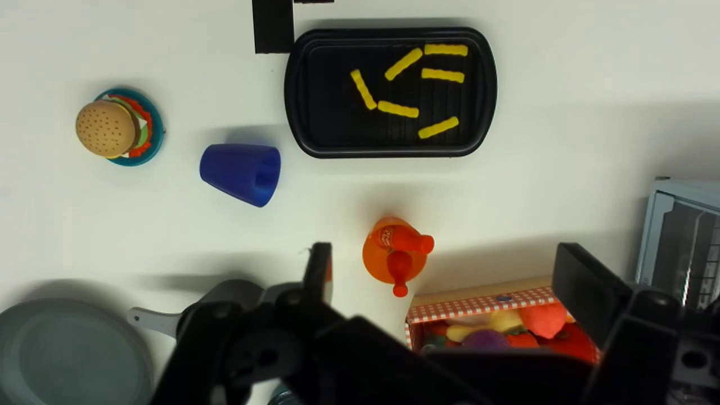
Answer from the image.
Where is the blue cup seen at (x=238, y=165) located with respect to the camera? Answer as x, y, z in inches, with axes x right, y down, z forward.
Answer: [-5.7, -1.8, 19.1]
